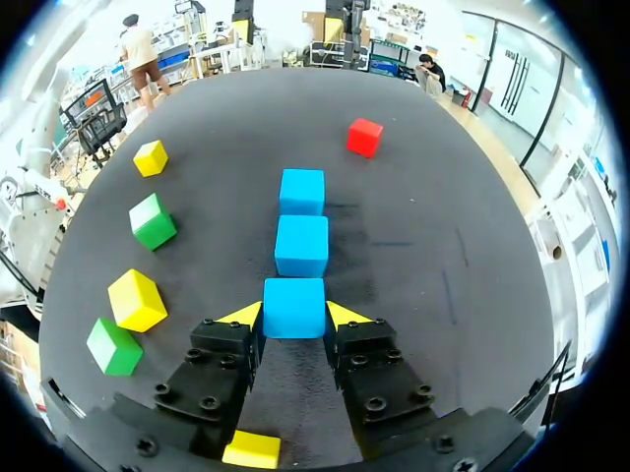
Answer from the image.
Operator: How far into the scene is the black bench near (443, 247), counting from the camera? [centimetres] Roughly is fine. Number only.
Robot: 15
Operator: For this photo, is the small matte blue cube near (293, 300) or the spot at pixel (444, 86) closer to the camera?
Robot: small matte blue cube near (293, 300)
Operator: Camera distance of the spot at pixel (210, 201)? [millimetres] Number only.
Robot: 175
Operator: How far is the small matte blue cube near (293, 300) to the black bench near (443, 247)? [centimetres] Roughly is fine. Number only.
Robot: 14
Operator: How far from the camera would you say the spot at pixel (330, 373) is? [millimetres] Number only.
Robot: 102
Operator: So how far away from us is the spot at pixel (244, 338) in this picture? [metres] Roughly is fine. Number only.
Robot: 0.07
